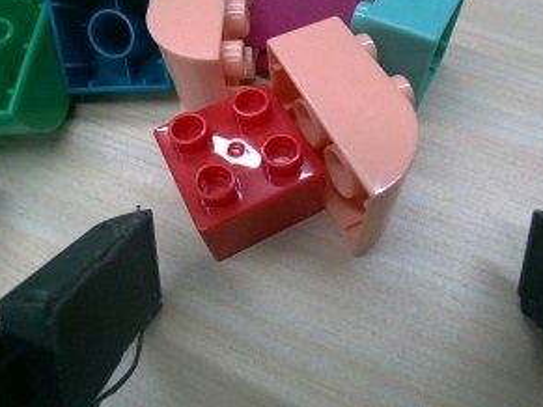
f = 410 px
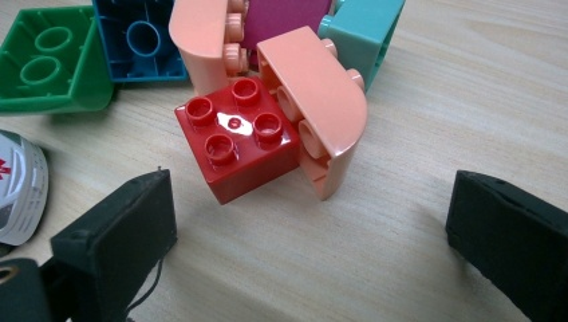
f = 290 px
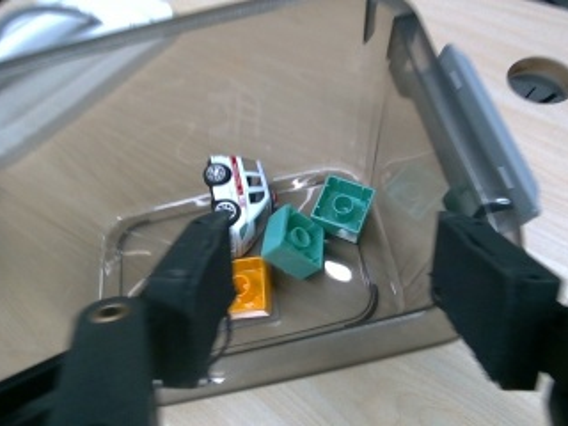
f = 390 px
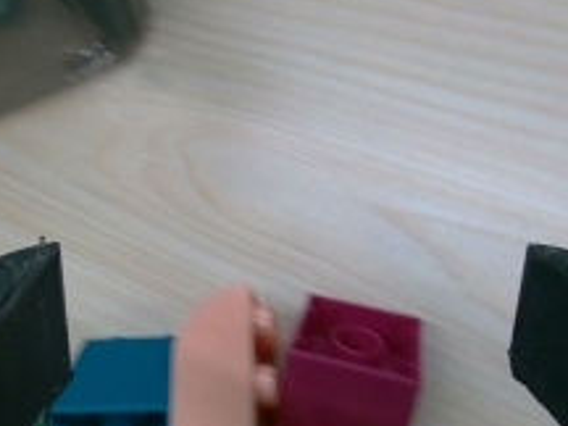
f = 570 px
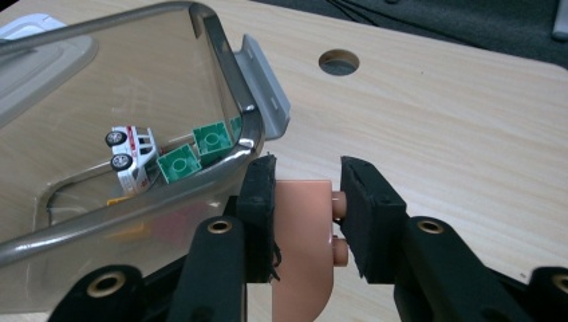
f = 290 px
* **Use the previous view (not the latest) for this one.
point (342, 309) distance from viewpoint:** 6in
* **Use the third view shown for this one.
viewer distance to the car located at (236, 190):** 9in
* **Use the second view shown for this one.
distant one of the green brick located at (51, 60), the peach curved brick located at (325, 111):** the green brick
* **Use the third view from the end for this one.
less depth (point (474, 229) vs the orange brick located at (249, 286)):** point (474, 229)
